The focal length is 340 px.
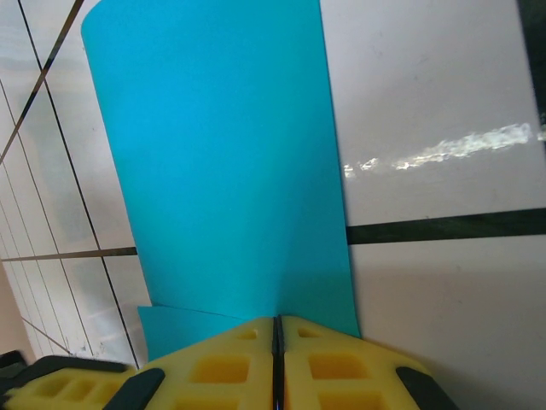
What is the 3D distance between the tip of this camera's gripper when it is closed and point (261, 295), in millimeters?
12

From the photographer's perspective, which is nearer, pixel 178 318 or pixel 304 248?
pixel 304 248

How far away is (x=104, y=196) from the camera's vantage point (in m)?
0.162

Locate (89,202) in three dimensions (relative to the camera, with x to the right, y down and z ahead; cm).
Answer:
(-9.8, -0.3, 18.0)

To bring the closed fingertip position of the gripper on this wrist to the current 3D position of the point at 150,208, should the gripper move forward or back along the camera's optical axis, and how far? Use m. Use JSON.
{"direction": "forward", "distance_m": 0.036}

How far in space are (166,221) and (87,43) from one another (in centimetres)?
7.8

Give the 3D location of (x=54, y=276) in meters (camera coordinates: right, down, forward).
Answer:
(-0.192, 0.060, 0.294)

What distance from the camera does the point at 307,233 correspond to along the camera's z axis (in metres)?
0.078

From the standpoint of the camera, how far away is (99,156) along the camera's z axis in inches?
6.07

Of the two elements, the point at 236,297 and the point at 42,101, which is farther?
the point at 42,101

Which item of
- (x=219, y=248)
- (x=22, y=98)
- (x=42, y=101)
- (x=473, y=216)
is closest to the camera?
(x=473, y=216)

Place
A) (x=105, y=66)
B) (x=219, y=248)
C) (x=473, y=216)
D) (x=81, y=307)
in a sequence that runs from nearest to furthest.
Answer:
1. (x=473, y=216)
2. (x=219, y=248)
3. (x=105, y=66)
4. (x=81, y=307)

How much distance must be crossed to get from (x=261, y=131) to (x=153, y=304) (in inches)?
4.23

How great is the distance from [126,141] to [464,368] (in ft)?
0.413

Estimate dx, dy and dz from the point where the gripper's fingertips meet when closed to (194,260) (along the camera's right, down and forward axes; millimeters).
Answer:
(-29, -17, 23)

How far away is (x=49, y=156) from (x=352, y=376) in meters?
0.219

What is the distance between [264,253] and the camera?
0.090 m

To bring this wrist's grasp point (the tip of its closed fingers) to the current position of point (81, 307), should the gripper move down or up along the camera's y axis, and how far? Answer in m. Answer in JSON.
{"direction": "down", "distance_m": 0.040}

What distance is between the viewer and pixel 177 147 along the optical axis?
0.349ft

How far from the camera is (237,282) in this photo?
0.102 metres

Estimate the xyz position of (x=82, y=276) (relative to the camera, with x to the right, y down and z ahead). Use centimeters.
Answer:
(-12.9, 4.6, 22.7)

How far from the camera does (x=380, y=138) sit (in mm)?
61

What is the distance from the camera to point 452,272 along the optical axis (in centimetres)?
5.9

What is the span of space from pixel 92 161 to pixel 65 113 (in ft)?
0.109

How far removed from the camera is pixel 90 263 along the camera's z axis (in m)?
0.207

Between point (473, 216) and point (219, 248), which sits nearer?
point (473, 216)

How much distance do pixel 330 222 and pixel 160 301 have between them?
3.99 inches
